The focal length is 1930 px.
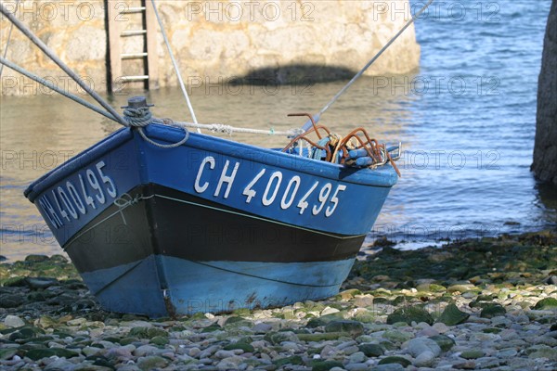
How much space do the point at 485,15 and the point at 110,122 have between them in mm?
31585

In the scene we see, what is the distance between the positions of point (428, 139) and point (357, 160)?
1854cm

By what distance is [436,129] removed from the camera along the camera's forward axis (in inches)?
1304

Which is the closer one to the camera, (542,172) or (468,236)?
(468,236)

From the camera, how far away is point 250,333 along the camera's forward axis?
11094mm

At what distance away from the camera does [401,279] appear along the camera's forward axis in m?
15.9

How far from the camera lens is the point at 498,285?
561 inches

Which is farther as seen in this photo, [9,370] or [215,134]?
[215,134]

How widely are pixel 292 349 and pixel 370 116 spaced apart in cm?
2461

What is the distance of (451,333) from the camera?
34.7 ft

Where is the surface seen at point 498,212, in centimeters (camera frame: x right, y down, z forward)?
(265, 33, 2327)

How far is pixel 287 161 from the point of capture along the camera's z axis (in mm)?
12023

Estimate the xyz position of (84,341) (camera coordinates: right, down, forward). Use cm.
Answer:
(-107, 86, 1066)

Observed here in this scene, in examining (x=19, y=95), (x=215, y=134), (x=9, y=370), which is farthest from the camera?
(x=19, y=95)

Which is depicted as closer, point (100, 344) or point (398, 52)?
point (100, 344)

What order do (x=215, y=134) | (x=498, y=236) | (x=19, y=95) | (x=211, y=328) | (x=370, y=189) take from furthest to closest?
(x=19, y=95), (x=215, y=134), (x=498, y=236), (x=370, y=189), (x=211, y=328)

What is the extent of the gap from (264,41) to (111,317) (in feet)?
85.6

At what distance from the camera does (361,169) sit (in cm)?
1316

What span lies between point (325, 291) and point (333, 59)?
2644cm

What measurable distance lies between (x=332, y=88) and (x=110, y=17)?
5.22 m

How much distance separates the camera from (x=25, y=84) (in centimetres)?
3819

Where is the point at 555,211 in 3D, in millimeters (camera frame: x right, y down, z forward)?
(3288, 303, 22891)

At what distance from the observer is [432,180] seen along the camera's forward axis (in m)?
26.0
